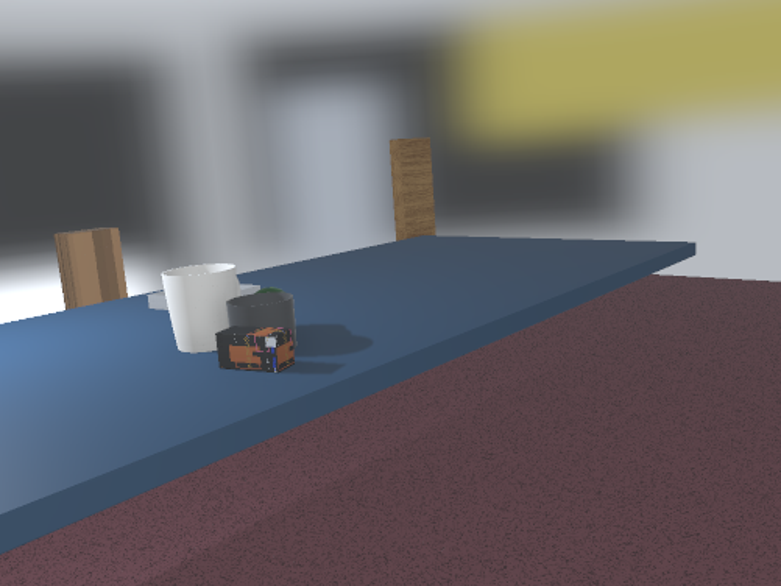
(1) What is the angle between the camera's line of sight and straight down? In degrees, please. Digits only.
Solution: 79
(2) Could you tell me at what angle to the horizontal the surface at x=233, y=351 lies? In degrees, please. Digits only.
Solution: 90
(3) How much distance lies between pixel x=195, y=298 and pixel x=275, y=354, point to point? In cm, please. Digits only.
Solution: 16.8
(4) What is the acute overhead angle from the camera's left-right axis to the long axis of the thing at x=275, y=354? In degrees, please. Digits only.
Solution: 24
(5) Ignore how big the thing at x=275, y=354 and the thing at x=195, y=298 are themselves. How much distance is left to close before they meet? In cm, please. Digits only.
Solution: 6.4
